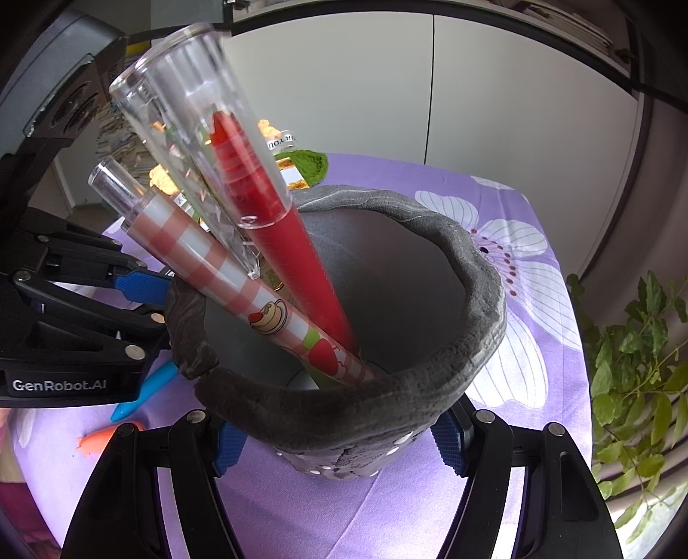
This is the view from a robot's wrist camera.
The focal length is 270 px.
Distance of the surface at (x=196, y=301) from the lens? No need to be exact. 0.05 m
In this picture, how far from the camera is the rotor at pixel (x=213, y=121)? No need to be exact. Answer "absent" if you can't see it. absent
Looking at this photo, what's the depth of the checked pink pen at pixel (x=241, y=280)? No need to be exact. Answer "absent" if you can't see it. 0.05 m
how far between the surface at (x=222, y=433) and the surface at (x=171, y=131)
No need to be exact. 0.08 m
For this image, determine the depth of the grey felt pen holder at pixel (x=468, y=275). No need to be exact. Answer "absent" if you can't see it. 0.05 m
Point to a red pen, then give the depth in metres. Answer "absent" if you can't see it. (x=275, y=224), 0.05 m
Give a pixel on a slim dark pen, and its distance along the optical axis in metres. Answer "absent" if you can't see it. absent
